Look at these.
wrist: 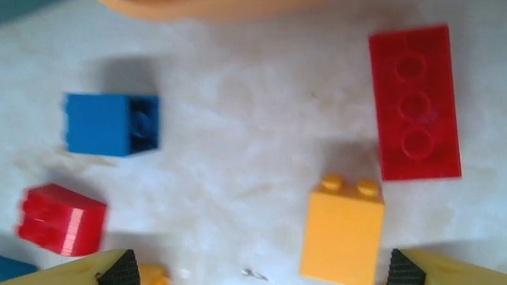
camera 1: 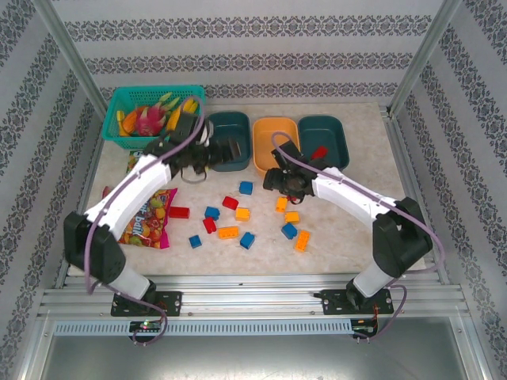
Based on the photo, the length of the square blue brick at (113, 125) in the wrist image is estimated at 1.9 inches.
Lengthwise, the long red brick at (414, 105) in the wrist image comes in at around 2.5 inches.
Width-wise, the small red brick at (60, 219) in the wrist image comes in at 1.4 inches.
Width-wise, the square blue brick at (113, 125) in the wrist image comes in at 1.2 inches.
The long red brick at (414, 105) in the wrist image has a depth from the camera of 6.1 inches.
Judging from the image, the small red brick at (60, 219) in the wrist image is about 2.1 inches long.
